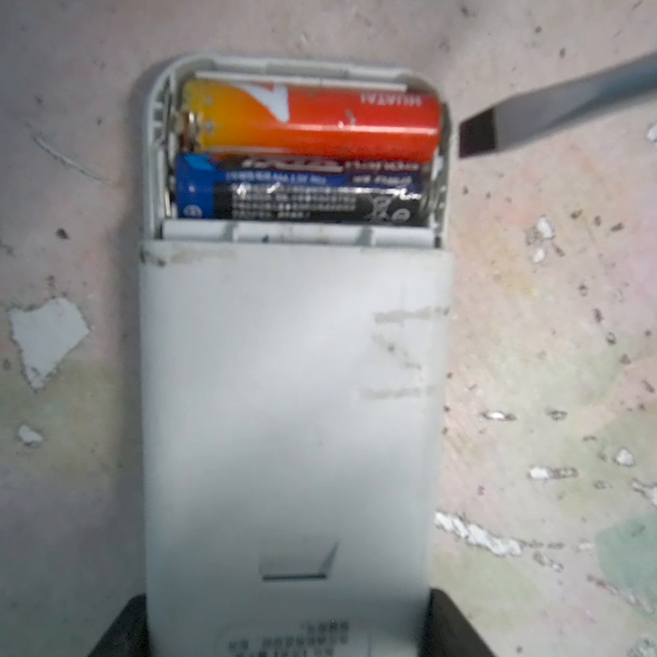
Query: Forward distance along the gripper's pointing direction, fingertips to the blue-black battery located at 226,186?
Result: 1.9 centimetres more.
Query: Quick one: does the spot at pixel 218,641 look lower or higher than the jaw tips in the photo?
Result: The spot at pixel 218,641 is lower in the photo.
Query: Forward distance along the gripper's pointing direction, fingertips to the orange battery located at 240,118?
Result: 2.1 centimetres more.
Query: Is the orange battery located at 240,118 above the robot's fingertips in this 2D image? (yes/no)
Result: Yes.
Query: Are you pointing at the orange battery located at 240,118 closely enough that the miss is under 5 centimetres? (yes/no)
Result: No.
